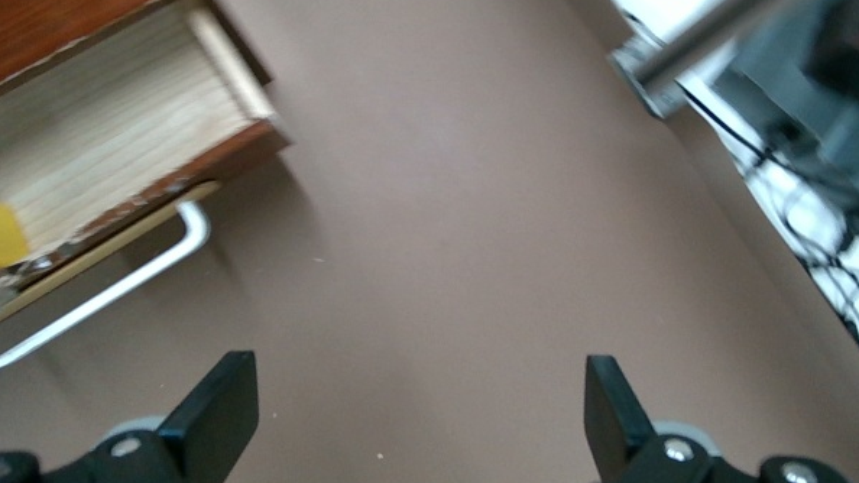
The forward distance from the fingertips along the tool axis to the yellow block seen at x=12, y=242 is 226mm.
Along the gripper's pointing direction, the drawer seen at x=152, y=112 lies ahead of the fingertips by 270mm.
The approach depth from the fingertips to the handle seen at x=194, y=220 is about 226mm.
The horizontal offset in the image from the tool tip to the yellow block seen at x=12, y=242 is 302mm to the left.
